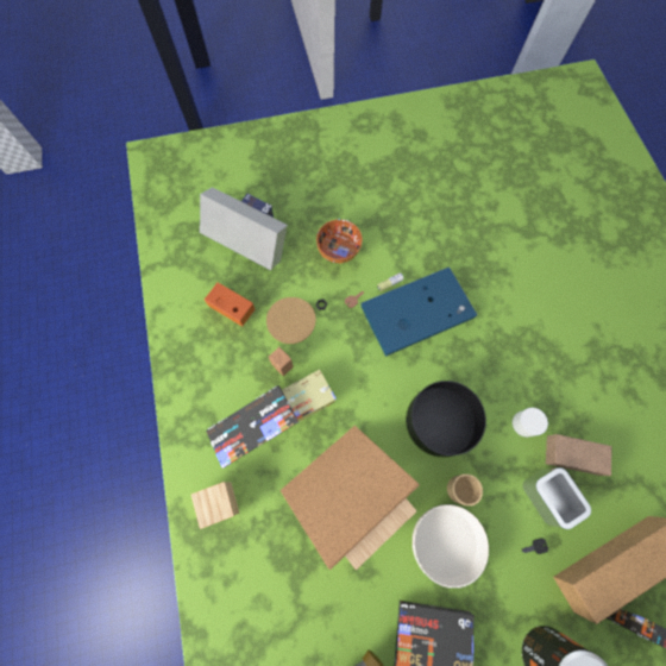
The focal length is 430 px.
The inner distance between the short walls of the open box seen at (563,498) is 64 mm.
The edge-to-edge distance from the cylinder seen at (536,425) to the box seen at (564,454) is 18 mm.
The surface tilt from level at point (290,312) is 0°.
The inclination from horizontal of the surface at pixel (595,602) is 0°.
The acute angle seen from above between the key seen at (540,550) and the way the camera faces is 75°.
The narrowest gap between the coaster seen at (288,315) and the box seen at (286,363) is 23 mm.
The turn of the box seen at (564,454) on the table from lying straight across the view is 12°.
